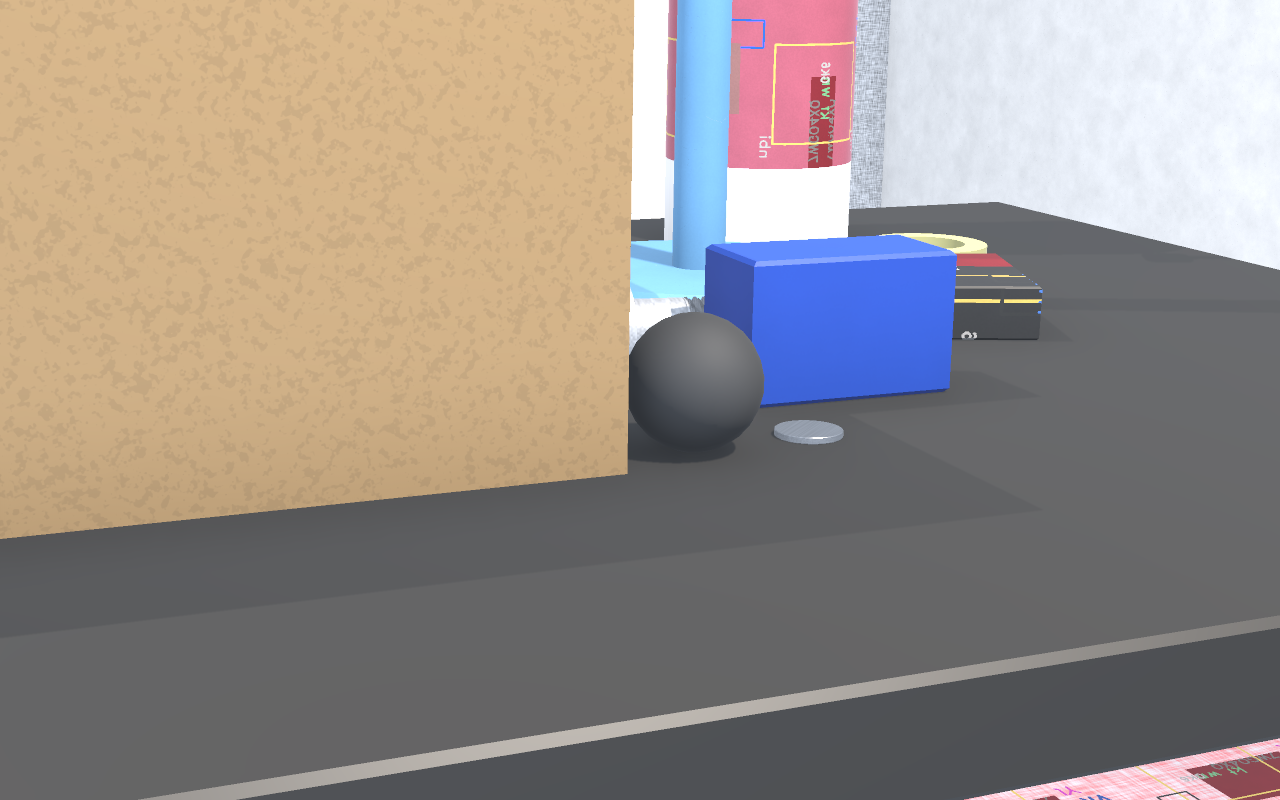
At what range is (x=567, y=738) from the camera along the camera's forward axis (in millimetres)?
346

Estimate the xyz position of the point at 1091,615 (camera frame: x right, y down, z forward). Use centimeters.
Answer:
(9.9, 4.7, 41.1)

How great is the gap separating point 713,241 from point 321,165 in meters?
0.300

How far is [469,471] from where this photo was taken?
0.493m

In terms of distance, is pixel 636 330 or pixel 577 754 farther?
pixel 636 330

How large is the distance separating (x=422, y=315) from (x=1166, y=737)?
0.680 ft

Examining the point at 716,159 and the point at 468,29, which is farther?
the point at 716,159

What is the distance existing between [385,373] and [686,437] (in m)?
0.090

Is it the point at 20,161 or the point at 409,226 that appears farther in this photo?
the point at 409,226

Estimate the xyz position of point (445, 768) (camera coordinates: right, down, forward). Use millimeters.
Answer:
(-35, 66, 337)

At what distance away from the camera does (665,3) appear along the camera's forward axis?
1.324m

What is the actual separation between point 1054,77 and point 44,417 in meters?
3.732

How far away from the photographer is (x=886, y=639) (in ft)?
1.295

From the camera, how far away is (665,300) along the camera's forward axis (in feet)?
2.038

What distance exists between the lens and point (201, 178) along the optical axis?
448mm

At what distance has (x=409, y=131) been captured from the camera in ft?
1.526

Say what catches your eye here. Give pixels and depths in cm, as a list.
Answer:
- coin (808,432): 54.9 cm

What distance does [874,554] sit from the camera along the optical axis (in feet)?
1.471
